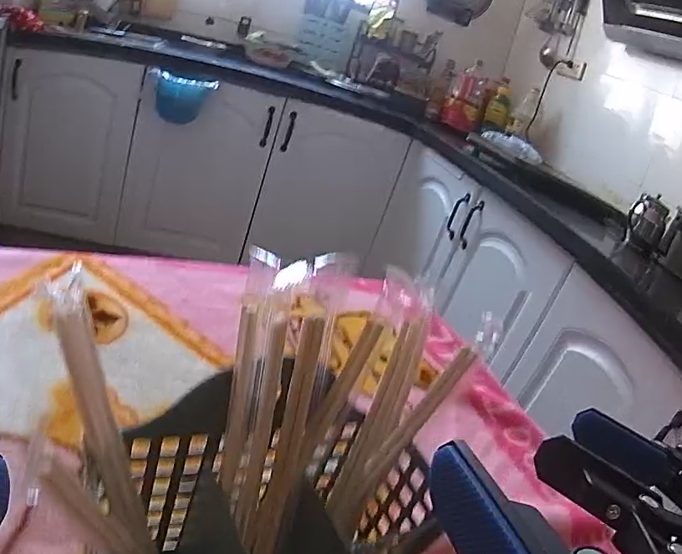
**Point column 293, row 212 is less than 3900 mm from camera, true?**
yes

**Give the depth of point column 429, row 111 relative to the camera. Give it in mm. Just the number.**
1789

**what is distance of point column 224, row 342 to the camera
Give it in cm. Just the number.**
50

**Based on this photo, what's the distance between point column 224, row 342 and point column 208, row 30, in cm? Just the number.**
166

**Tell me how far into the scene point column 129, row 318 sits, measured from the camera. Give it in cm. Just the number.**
47

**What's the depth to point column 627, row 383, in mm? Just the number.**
706

